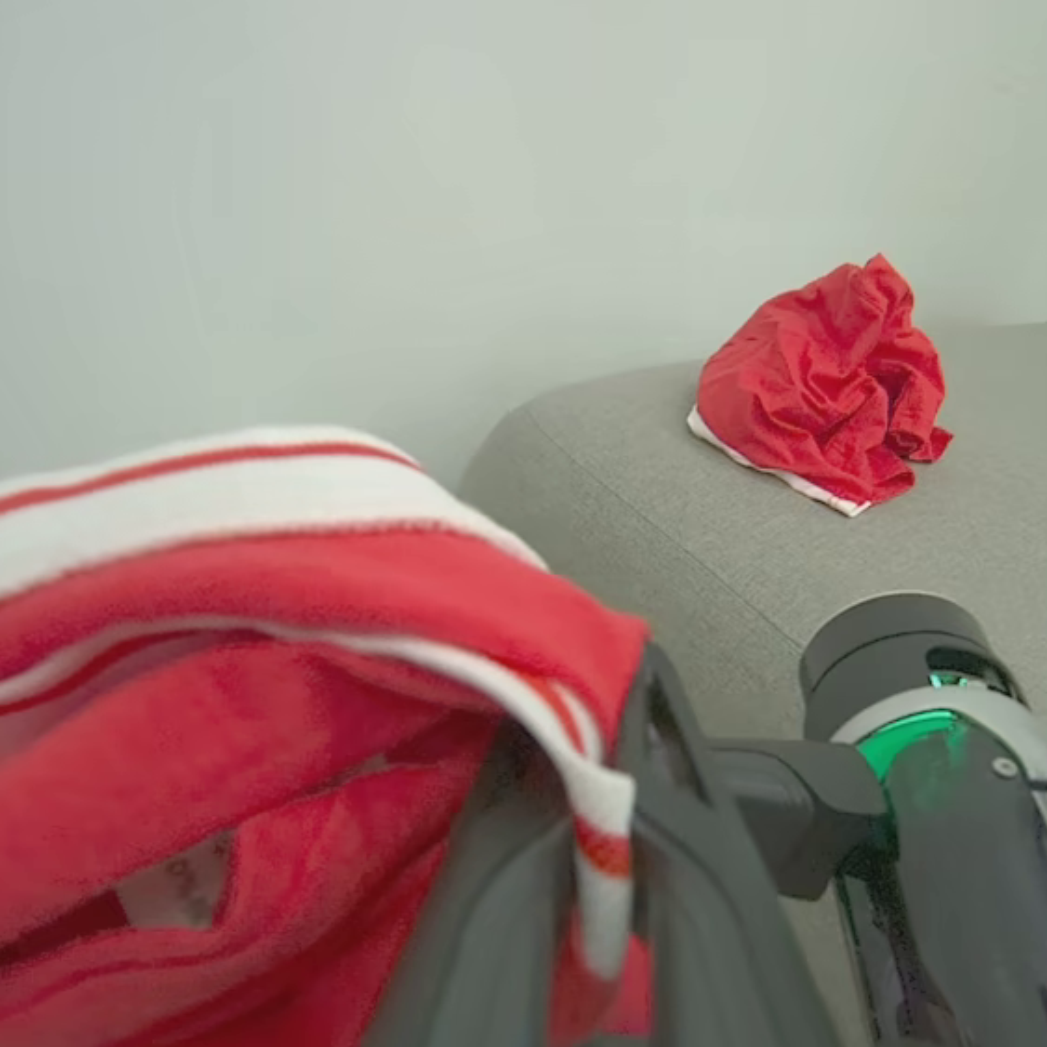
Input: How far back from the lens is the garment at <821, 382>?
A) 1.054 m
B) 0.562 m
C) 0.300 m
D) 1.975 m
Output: B) 0.562 m
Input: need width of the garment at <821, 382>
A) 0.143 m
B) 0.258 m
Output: A) 0.143 m
